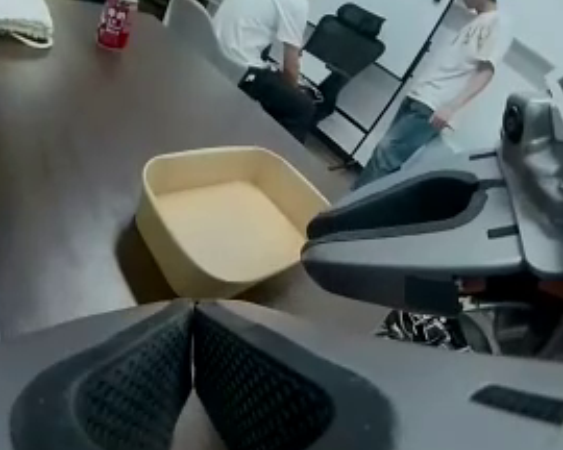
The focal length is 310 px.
(1) does the spot at pixel [274, 226] sit further than 7.6 inches away from the lens
Return a boolean.
Solution: true
(2) does the spot at pixel [288, 173] sit further than 6 inches away from the lens
Return a boolean.
Solution: true
(3) does the spot at pixel [345, 96] sit further than 200 inches away from the lens
Return a boolean.
Solution: false
(4) does the spot at pixel [438, 146] sit further than 50 inches away from the lens
Return a boolean.
Solution: true
